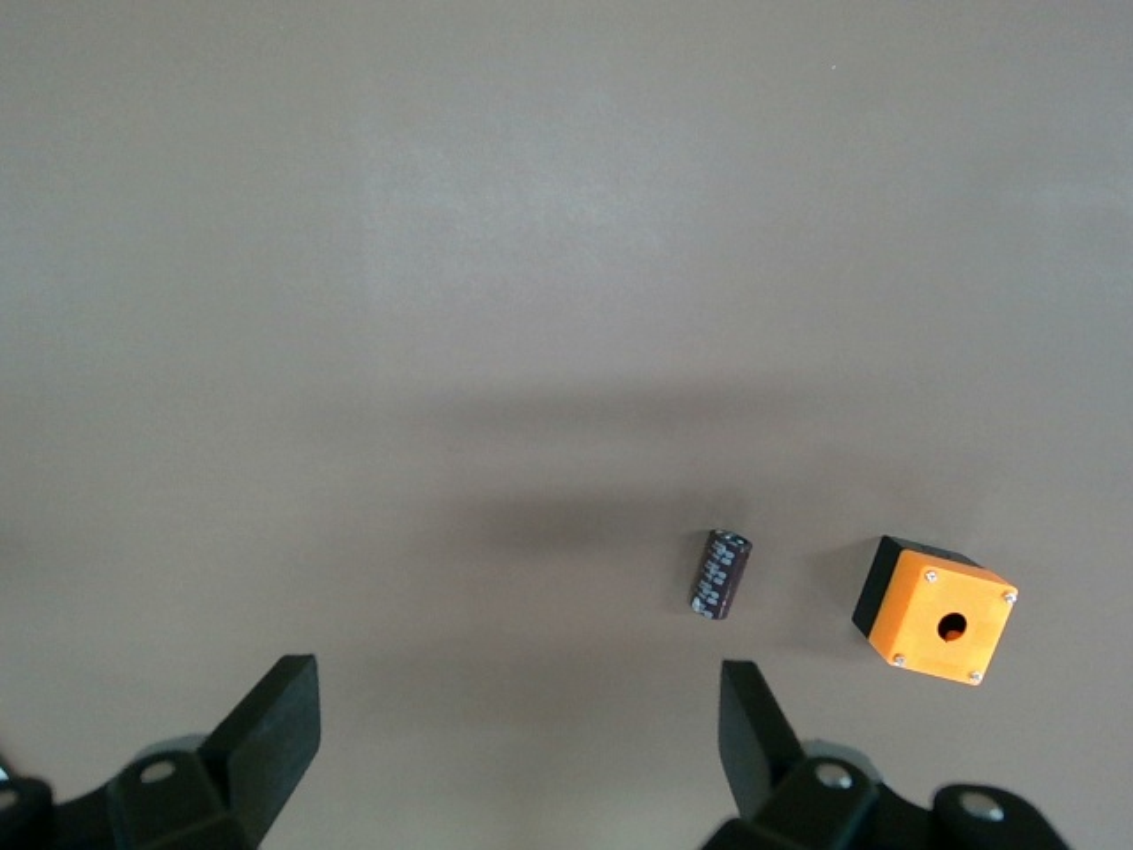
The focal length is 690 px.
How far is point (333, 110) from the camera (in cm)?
46.3
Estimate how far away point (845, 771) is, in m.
0.104
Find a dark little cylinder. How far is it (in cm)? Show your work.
Pixel: (726, 549)
Endpoints: (704, 616), (732, 534)
Size in the image = sqrt((732 - 704)^2 + (616 - 534)^2) = 87 px
Actual size ≈ 6.5 cm
Depth = focal length * actual size / size in the image = 690 * 6.5 / 87 = 51.6 cm
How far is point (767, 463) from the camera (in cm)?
51.5
